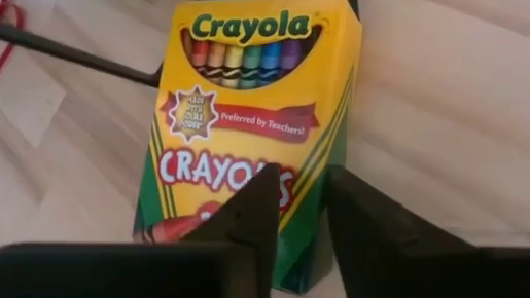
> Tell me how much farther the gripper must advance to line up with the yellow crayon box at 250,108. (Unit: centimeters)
1.3 cm
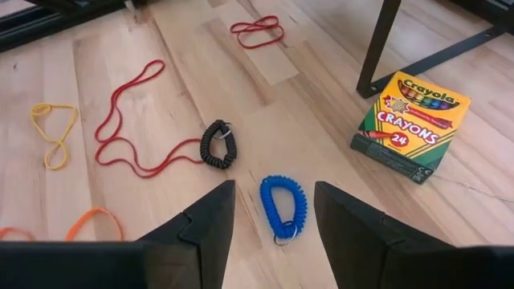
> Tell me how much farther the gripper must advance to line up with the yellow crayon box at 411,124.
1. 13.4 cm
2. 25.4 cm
1
